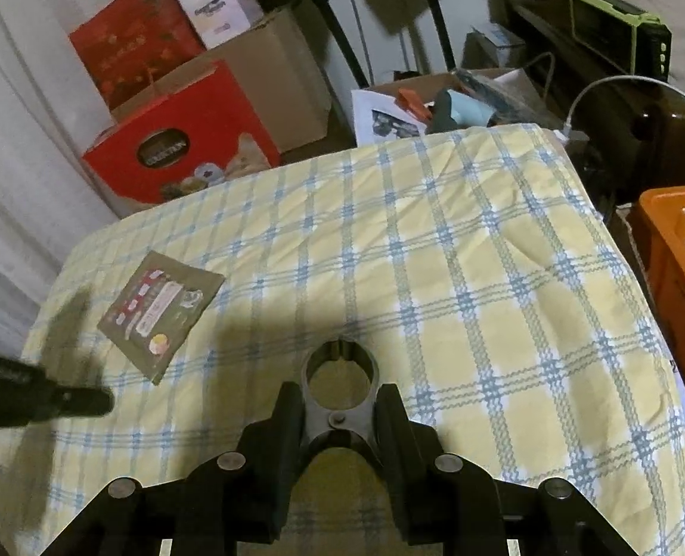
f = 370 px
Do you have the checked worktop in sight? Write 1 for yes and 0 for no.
1
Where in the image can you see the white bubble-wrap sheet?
Not visible.
